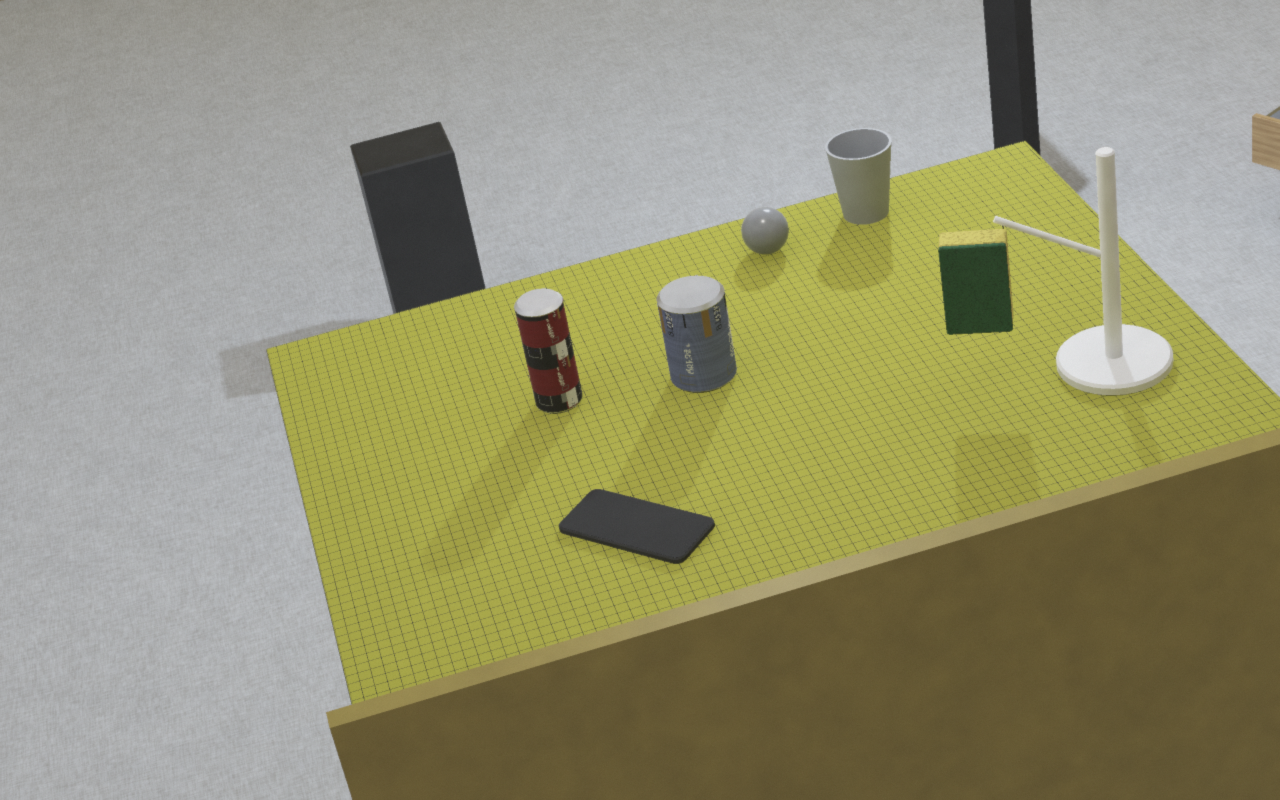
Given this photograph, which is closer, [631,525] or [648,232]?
[631,525]

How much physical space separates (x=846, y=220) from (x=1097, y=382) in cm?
48.9

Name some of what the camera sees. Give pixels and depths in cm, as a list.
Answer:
- phone [637,526]: 219.2 cm
- ball [765,230]: 257.5 cm

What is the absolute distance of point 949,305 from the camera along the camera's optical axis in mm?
2263

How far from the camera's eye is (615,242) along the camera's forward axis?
423.8 centimetres

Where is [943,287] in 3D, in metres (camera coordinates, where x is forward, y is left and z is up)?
(2.252, -0.313, 0.116)

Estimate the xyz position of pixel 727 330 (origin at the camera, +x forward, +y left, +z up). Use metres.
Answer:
(2.365, -0.095, 0.075)

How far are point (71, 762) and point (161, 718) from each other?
0.470 feet

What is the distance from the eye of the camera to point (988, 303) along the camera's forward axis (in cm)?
225.4

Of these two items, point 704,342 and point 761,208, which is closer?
point 704,342

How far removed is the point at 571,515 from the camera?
2.225 meters

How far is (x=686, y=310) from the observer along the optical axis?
7.636ft

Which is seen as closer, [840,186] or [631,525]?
[631,525]

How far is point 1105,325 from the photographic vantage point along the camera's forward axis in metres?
2.276

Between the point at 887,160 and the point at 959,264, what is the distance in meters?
0.392

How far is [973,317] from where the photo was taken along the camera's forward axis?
2267 mm

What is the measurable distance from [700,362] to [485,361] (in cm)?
28.7

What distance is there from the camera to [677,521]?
7.180 ft
